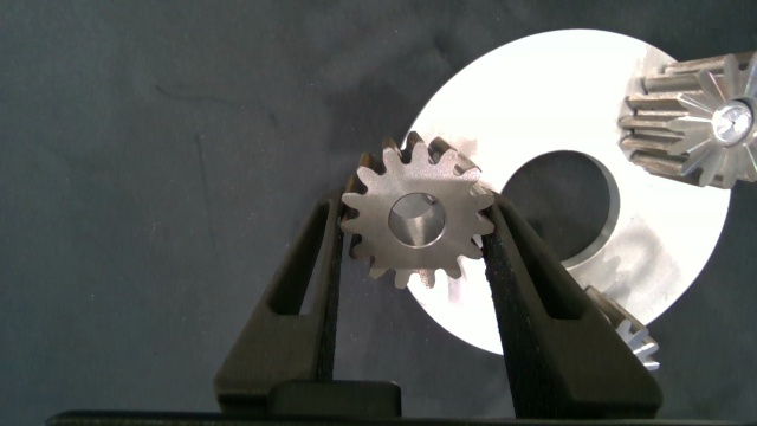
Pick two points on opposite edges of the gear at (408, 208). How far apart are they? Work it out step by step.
Real size ≈ 3.9 cm
Edges: (350, 180), (473, 241)
Apparent size = √((473 − 350)² + (241 − 180)²) = 137 px
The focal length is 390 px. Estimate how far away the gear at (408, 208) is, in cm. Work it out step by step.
Distance from the camera = focal length × real size ÷ apparent size = 390 × 3.9 ÷ 137 = 11.1 cm
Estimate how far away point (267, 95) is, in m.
0.152
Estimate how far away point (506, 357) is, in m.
0.094
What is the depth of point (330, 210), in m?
0.107
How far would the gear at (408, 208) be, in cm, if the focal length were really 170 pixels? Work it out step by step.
Distance from the camera = focal length × real size ÷ apparent size = 170 × 3.9 ÷ 137 = 4.8 cm
